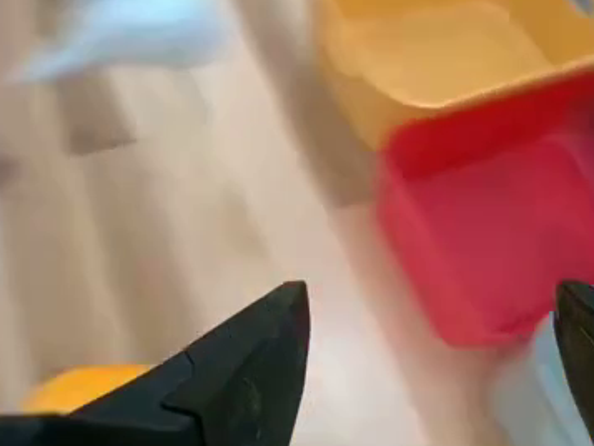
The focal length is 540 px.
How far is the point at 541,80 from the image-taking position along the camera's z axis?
30.6 cm

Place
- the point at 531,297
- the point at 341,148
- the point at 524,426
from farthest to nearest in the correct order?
1. the point at 341,148
2. the point at 531,297
3. the point at 524,426

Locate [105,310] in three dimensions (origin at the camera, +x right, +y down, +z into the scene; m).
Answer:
(-0.099, 0.046, 0.304)

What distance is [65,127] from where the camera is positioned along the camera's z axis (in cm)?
35.0

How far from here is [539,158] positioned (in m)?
0.37

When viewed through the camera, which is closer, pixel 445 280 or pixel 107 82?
pixel 445 280

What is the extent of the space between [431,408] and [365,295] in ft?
0.24

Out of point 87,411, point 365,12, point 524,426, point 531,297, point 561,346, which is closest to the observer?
point 87,411

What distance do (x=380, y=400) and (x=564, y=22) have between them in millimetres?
306

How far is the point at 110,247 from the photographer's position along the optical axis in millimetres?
319

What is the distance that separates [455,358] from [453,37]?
0.25 meters

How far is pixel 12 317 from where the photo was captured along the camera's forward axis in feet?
0.98

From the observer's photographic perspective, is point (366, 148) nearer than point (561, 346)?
No

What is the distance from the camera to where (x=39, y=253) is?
1.032 feet

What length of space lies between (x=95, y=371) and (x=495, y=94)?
9.73 inches

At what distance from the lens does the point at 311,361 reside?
29.9 centimetres

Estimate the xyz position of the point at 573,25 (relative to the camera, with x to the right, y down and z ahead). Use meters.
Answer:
(0.205, -0.147, 0.372)

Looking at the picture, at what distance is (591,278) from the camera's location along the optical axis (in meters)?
0.33

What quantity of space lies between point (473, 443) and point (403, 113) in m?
0.18

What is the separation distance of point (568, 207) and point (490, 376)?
0.14 m

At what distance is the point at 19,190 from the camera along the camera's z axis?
12.97 inches

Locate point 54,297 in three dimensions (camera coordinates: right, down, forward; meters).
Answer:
(-0.124, 0.039, 0.305)

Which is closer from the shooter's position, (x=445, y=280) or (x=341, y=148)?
(x=445, y=280)
